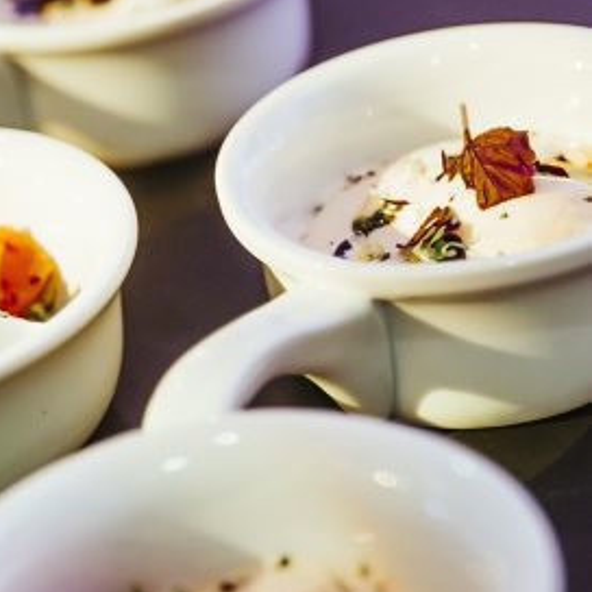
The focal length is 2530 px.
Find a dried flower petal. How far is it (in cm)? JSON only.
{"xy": [9, 270], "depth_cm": 48.6}
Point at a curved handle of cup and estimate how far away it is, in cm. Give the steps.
Position in the image: (284, 351)
Edge pixels: (157, 386), (386, 334)
Size in pixels = sqrt((386 - 157)^2 + (386 - 334)^2) = 235 px
True size ≈ 4.0 cm
Distance from the camera = focal length * true size / size in pixels = 2530 * 4.0 / 235 = 43.1 cm
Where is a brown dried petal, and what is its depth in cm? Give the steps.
Position in the image: (492, 164)
Edge pixels: (442, 155), (534, 170)
Size in pixels = sqrt((534 - 442)^2 + (170 - 155)^2) = 93 px
True size ≈ 1.7 cm
Distance from the camera = focal length * true size / size in pixels = 2530 * 1.7 / 93 = 46.2 cm
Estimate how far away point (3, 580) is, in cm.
37.2
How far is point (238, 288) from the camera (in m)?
0.52
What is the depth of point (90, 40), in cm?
53.5
